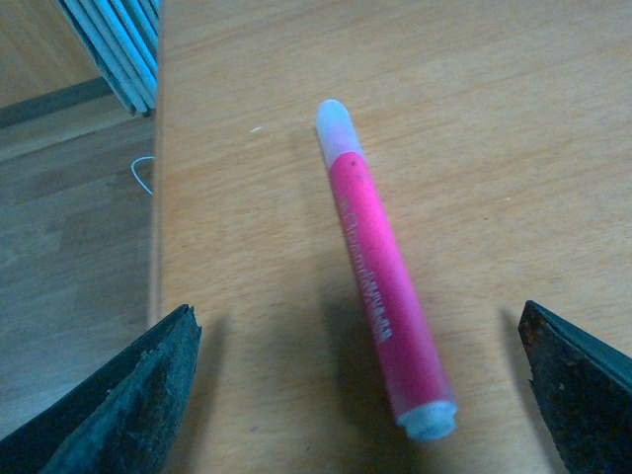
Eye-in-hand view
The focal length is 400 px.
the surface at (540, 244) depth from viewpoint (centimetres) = 13.0
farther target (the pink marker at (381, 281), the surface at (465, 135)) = surface at (465, 135)
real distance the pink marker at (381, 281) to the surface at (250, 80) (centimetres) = 16.3
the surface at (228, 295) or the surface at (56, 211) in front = surface at (228, 295)
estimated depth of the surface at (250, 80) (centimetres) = 22.6
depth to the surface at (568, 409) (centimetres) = 8.0
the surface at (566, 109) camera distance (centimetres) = 16.2
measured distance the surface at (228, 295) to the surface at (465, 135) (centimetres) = 11.6
